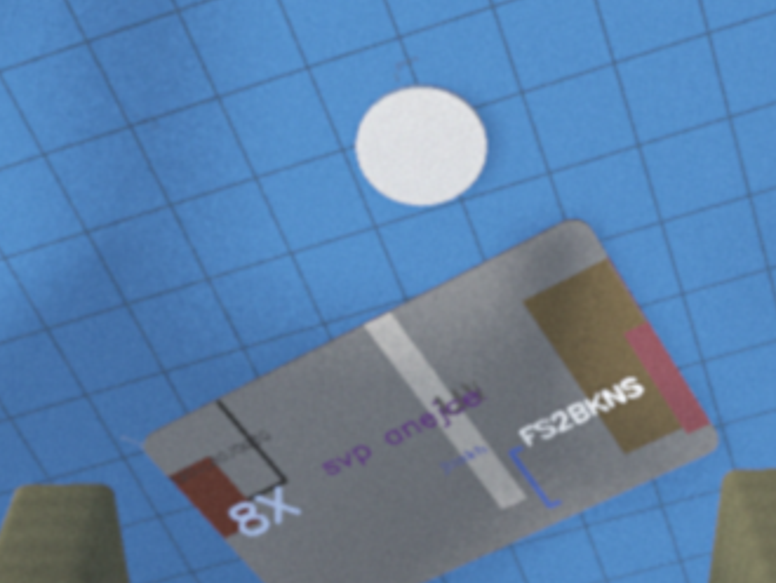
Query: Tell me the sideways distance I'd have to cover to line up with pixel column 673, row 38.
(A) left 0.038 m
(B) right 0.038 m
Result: (B) right 0.038 m
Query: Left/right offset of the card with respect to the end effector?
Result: right 0.004 m
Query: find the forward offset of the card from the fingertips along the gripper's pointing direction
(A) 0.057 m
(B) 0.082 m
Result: (B) 0.082 m
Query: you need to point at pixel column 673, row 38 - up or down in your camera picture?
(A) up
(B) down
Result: (A) up
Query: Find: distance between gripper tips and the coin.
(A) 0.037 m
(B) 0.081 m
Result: (B) 0.081 m
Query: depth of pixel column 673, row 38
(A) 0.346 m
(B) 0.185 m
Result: (B) 0.185 m
